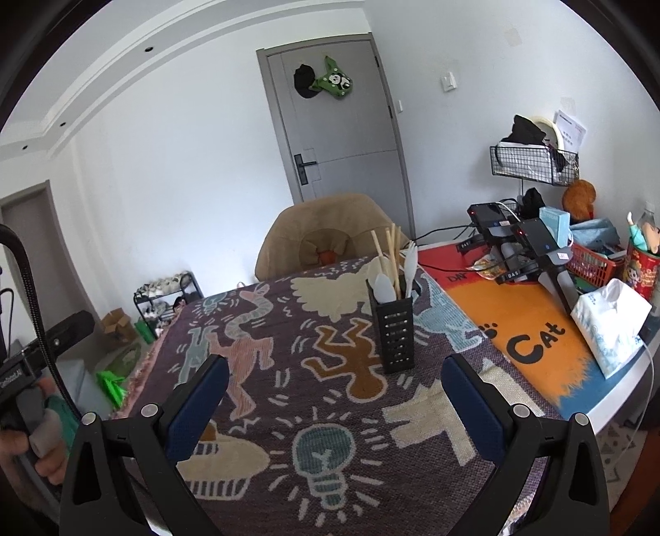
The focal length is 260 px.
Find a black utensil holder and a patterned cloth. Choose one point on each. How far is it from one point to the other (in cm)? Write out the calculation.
Black utensil holder: at (392, 319), depth: about 30.1 cm
Patterned cloth: at (319, 443), depth: about 26.4 cm
Difference in the image plane: about 17.5 cm
Depth difference = 30.1 - 26.4 = 3.7 cm
Total distance = sqrt(difference in the image plane^2 + depth difference^2) = sqrt(17.5^2 + 3.7^2) = 17.9 cm
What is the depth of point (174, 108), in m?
1.302
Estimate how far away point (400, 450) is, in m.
0.235
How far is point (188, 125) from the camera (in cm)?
139.3
